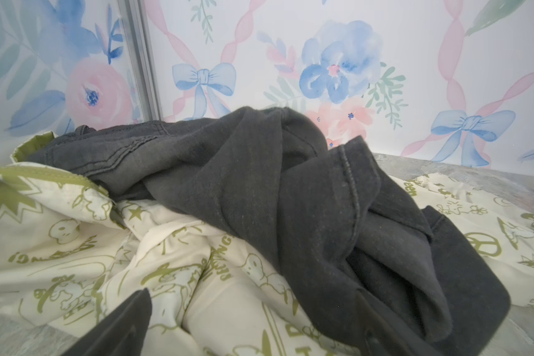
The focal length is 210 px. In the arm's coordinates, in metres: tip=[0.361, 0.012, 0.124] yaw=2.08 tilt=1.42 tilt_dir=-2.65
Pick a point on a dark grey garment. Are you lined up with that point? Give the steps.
Dark grey garment: at (279, 200)
Going straight down, the gripper lands at: (246, 318)
Offset right in the image ≈ 0.019 m
Offset up in the image ≈ 0.052 m
Image right, in the arm's axes = (cos(yaw), sin(yaw)) = (cos(2.08), sin(2.08)) = (-0.487, 0.873)
Image up, in the arm's axes = (-sin(yaw), cos(yaw)) = (-0.873, -0.487)
Move = offset right · image right + offset up · image up = 0.019 · (-0.487, 0.873) + 0.052 · (-0.873, -0.487) = (-0.055, -0.009) m
Target = tip + move = (0.361, 0.012) + (-0.055, -0.009) = (0.306, 0.003) m
Distance to move = √((-0.055)² + (-0.009)²) = 0.056 m
Lined up (within 0.02 m)? 0.056 ≥ 0.02, so no
